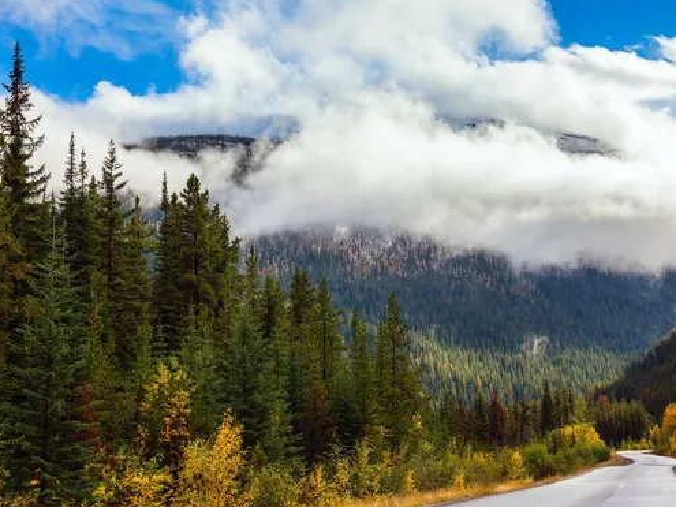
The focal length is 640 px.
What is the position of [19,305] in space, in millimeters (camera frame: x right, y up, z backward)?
(-19630, -3201, -39958)

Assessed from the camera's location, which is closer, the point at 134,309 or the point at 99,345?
the point at 99,345

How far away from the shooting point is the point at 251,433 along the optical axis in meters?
39.7

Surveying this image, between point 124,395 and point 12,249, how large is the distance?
10.5 meters

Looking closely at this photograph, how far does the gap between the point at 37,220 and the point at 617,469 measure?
56.7m

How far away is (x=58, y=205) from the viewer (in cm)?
5465

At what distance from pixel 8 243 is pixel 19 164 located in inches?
382

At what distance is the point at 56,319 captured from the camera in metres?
26.0

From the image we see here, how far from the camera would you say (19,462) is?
24.5 metres

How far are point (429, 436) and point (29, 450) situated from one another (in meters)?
52.6

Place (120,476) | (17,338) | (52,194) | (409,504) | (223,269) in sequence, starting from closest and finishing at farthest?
(409,504), (120,476), (17,338), (52,194), (223,269)

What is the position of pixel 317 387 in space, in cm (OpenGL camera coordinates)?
(-162, -1059, -5089)

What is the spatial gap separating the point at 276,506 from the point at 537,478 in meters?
33.3

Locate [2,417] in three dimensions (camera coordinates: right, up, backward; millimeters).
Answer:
(-15167, -7400, -29305)

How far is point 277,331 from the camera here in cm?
5555

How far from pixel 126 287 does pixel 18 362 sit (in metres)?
17.8

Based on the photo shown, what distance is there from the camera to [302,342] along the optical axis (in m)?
58.5

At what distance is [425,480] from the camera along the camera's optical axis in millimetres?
33913

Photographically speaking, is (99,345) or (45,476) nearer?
(45,476)

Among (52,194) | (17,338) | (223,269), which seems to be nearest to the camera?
(17,338)

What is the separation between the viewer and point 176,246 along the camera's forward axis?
193 feet

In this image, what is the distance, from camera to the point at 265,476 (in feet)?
95.1

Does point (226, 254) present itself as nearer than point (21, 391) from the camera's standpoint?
No
